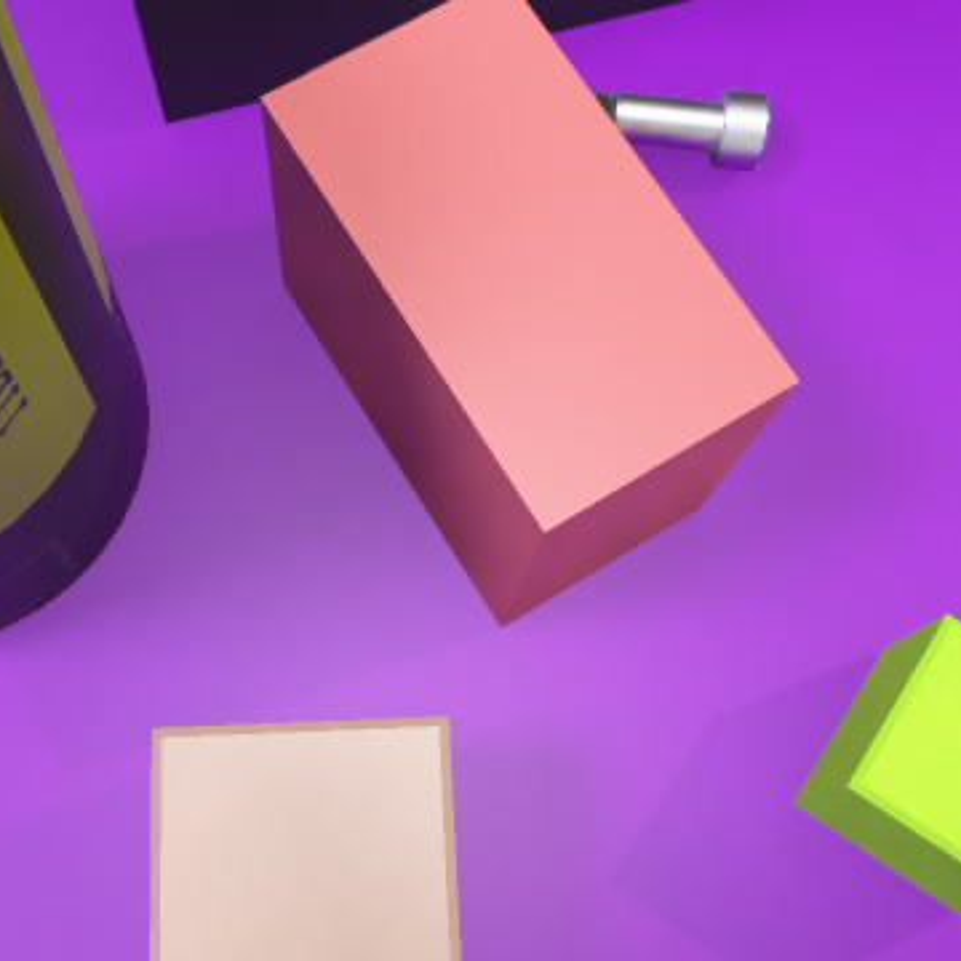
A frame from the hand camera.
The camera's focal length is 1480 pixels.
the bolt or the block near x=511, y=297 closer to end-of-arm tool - The block
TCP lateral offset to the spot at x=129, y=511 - Left by 2.2 inches
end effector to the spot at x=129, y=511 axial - 3.7 inches
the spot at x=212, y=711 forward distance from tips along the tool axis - 2.9 inches
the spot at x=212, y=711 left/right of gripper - Left
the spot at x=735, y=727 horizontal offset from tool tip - Right by 1.3 inches
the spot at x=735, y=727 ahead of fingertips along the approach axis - 3.0 inches
